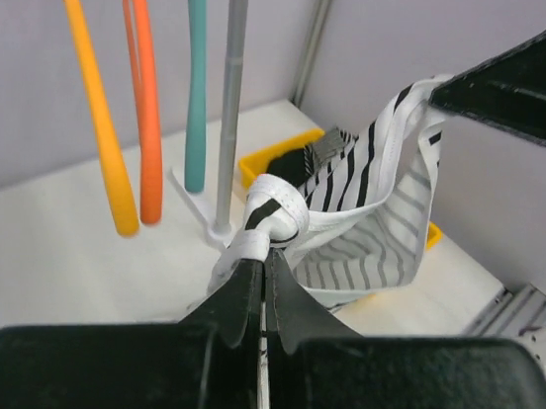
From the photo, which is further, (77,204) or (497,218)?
(497,218)

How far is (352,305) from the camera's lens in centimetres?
69.5

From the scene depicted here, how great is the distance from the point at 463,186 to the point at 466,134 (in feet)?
0.37

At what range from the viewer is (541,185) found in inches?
28.42

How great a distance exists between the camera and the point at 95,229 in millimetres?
693

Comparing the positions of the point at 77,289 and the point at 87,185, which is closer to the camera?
the point at 77,289

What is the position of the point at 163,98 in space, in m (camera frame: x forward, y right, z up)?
(0.827, -0.236, 0.229)

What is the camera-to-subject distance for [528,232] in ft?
2.53

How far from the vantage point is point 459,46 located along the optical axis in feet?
2.43

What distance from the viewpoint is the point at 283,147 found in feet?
2.83

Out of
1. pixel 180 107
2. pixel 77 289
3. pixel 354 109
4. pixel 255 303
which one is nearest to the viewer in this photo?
pixel 255 303

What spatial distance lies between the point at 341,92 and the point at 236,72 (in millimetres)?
599

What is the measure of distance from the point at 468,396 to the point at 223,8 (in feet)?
2.81

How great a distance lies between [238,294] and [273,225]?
2.22 inches

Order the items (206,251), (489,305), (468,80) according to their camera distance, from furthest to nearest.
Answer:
(489,305) > (206,251) > (468,80)

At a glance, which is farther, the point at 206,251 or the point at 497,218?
the point at 497,218

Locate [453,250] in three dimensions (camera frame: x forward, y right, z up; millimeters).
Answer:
(836, 387, -99)

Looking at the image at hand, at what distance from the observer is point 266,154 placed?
83.9 cm

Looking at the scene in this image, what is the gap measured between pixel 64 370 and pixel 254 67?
38.56 inches

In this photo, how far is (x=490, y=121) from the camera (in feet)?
0.78

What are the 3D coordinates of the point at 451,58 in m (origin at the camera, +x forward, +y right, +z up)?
(0.760, 0.348, 0.285)

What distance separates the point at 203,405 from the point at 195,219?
0.73m

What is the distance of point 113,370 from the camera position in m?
0.03
